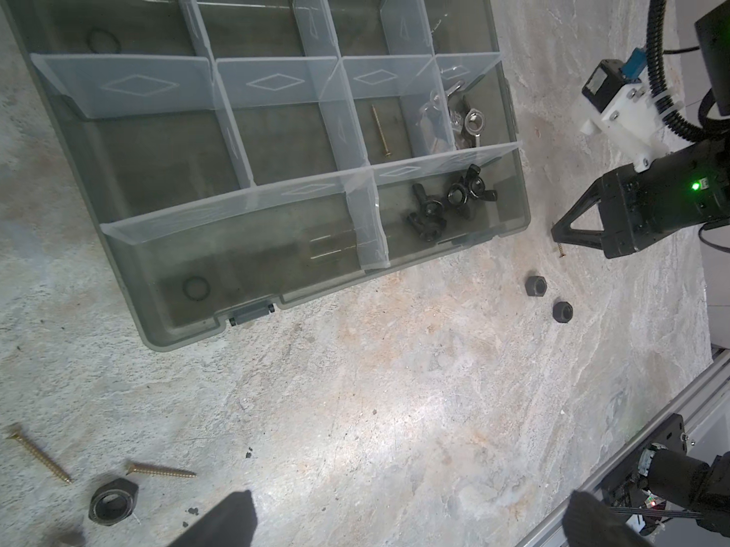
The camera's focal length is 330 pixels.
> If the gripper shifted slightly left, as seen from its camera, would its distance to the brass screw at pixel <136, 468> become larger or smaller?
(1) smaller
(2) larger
1
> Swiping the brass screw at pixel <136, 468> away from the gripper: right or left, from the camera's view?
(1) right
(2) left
2
